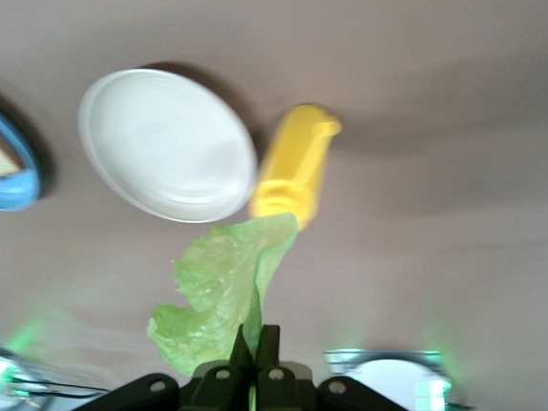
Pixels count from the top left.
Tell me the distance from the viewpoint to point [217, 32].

0.348 metres

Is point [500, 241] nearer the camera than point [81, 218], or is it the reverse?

Point [500, 241]

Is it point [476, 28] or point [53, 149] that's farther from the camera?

Point [53, 149]

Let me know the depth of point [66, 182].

0.521 metres

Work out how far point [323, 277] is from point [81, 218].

0.373 metres

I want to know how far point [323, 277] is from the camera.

0.539 metres

